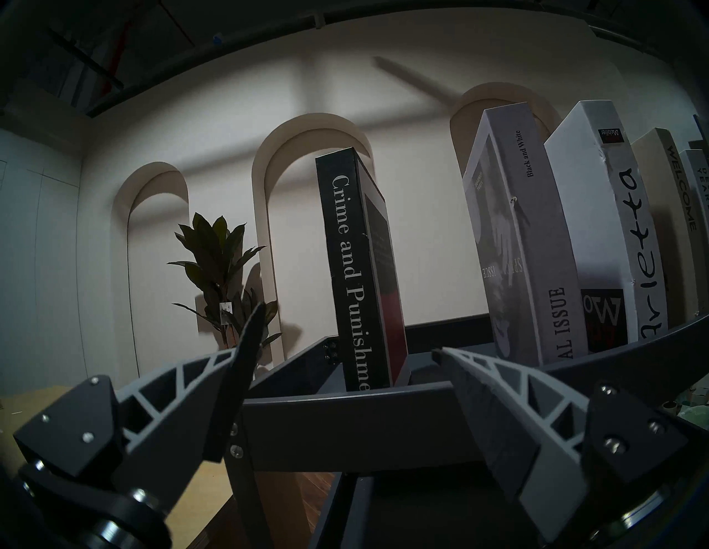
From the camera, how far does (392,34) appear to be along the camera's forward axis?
65.69 inches

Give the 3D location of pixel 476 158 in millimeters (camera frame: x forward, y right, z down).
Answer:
(273, 134, -125)

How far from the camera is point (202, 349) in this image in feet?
5.462

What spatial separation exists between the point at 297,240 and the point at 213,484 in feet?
5.400

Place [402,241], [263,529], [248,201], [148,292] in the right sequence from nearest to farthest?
[263,529] < [402,241] < [248,201] < [148,292]

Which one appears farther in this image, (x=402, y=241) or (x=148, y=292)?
(x=148, y=292)

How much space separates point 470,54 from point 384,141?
92.1 centimetres

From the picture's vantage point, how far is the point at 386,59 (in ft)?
5.439

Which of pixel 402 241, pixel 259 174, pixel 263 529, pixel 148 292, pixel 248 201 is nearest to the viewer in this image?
pixel 263 529

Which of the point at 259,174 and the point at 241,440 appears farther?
the point at 259,174

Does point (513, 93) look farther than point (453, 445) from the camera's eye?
Yes

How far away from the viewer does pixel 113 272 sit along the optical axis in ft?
6.051

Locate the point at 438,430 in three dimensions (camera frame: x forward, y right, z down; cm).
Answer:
(17.5, 6.0, 10.6)

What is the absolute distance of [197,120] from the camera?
1.811 meters

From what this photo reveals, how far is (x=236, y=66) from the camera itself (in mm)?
1811

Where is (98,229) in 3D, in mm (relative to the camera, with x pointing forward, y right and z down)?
(1855, -2036, -375)

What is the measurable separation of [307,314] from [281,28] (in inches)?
86.58

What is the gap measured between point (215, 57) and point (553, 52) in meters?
2.635

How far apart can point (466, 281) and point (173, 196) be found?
2.210 meters

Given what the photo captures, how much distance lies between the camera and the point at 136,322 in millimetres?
1958

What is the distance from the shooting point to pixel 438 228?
1527 mm

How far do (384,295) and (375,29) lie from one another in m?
2.301

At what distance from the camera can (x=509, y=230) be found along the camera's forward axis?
22.2 cm
